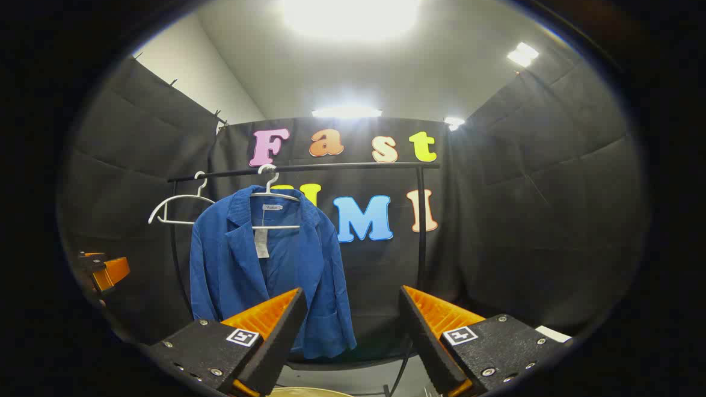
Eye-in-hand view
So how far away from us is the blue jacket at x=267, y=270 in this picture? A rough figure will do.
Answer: Roughly 472 millimeters.
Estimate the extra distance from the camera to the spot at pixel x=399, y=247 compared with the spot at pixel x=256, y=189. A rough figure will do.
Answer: It's 616 millimeters deeper.
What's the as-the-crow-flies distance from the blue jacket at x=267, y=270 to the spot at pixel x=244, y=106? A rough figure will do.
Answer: That's roughly 2798 millimeters.
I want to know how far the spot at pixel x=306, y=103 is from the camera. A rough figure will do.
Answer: It's roughly 2772 millimeters from the lens.
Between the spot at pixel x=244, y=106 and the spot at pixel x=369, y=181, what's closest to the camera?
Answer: The spot at pixel x=369, y=181 is nearer the lens.
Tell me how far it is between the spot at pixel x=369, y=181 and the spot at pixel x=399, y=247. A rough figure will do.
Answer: About 505 millimeters apart.
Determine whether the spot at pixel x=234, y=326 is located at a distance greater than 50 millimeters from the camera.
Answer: yes
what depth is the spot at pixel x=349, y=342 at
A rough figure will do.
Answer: Estimated at 511 millimeters.
